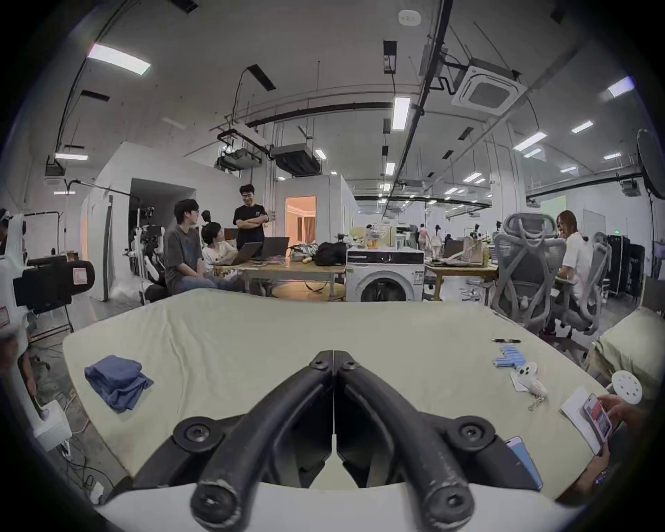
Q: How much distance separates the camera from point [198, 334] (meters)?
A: 0.62
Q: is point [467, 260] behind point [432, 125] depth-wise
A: Nope
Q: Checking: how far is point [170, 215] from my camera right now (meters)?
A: 4.01
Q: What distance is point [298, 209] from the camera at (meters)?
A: 6.69
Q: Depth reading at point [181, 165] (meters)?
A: 3.50
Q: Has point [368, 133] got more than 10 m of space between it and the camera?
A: Nope
